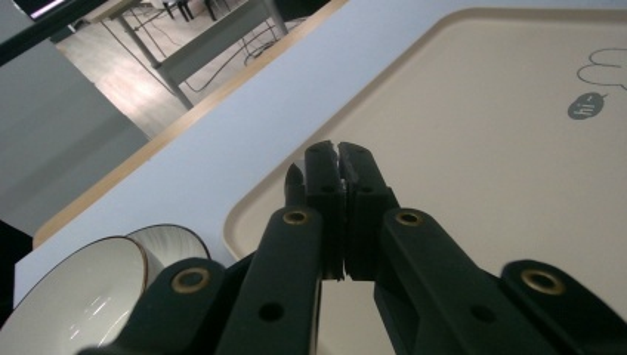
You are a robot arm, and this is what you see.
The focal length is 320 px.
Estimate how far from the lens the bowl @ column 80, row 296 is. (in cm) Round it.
24 centimeters
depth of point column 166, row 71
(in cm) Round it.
176 centimeters
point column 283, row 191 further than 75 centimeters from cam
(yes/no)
no
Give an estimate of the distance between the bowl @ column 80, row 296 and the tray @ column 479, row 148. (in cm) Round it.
32 centimeters
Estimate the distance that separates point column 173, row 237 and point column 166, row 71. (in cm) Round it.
175 centimeters
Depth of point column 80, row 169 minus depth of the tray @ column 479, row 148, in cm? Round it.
134 centimeters
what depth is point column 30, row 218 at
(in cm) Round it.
152 centimeters
